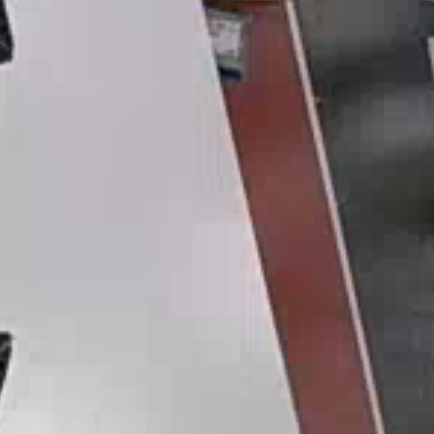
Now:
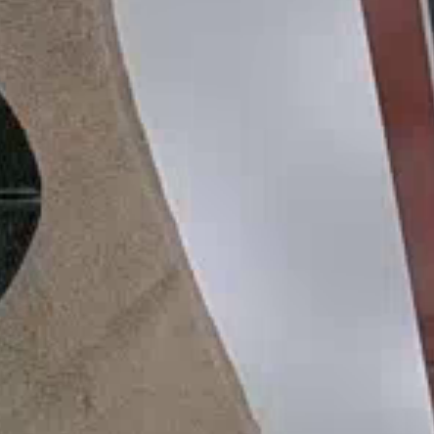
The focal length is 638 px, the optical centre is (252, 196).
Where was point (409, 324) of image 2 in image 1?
out of view
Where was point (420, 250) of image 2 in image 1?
out of view
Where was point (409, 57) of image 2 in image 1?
[325, 273]
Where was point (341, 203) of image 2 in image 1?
out of view
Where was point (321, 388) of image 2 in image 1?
out of view
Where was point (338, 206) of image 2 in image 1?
out of view
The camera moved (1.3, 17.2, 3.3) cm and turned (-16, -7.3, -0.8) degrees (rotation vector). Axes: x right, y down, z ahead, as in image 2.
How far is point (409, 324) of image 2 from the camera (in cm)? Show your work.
Match in image 1: out of view, so can't triangulate
Depth by eye ≈ 64.5 cm
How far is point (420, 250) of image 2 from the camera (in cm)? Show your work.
Match in image 1: out of view, so can't triangulate
Depth by eye ≈ 304.0 cm
